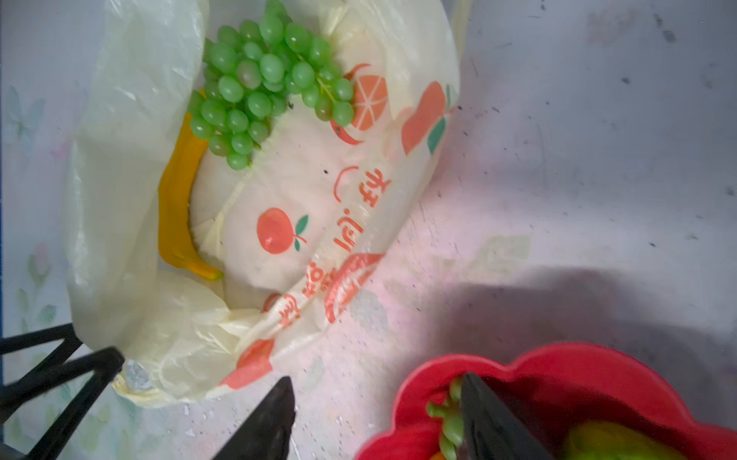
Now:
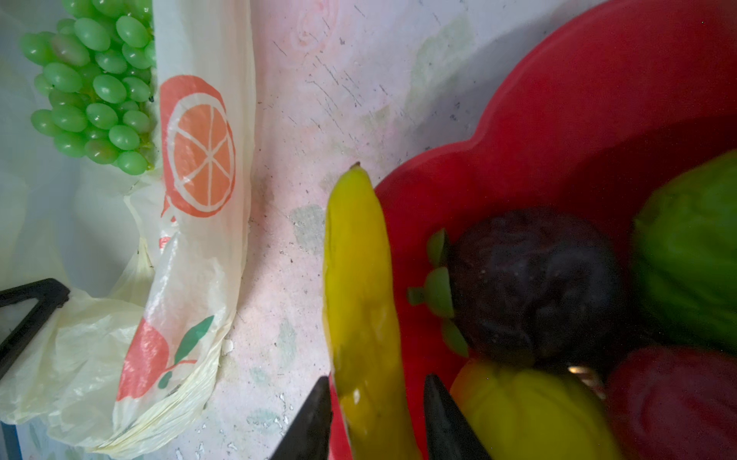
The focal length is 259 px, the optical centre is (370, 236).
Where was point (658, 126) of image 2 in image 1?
[602, 391]
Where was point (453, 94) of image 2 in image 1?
[501, 282]
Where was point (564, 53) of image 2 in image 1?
[572, 352]
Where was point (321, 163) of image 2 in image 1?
[390, 268]
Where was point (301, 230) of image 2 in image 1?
[356, 304]
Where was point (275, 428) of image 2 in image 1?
hidden
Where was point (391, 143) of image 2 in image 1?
[447, 286]
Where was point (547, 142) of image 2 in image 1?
[545, 373]
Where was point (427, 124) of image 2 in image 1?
[476, 290]
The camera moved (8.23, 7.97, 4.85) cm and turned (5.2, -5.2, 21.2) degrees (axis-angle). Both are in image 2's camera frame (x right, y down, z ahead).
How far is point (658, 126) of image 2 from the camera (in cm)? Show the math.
In image 1: (602, 391)
Lens distortion: small, but non-square pixels can throw off triangulation
Depth by eye ≈ 9.2 cm
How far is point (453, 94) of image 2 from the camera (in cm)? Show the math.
In image 1: (501, 282)
Lens distortion: small, but non-square pixels can throw off triangulation
Depth by eye ≈ 14.0 cm
